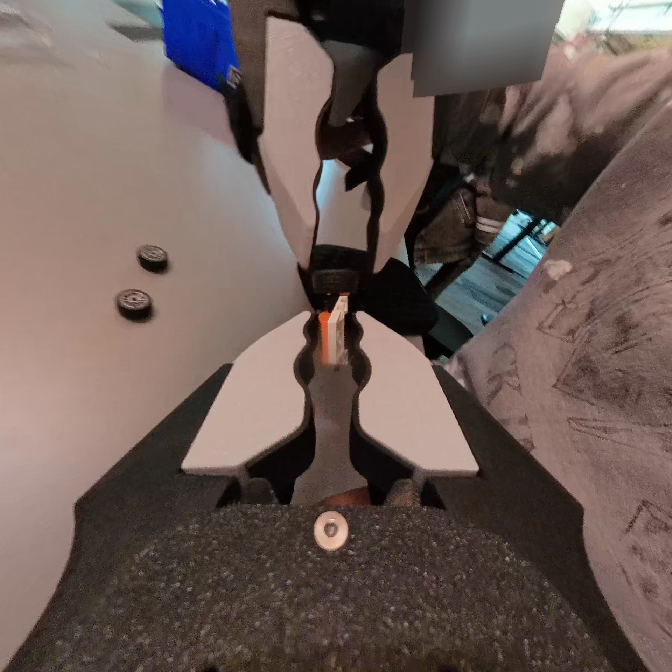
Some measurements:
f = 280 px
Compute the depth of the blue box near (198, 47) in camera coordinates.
~19.9 in
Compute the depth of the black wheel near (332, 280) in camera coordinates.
~4.8 in
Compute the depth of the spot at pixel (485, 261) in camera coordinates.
~117.3 in
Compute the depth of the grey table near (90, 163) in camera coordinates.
~10.6 in
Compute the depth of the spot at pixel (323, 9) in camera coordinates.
~4.3 in
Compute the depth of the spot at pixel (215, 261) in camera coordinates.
~10.5 in
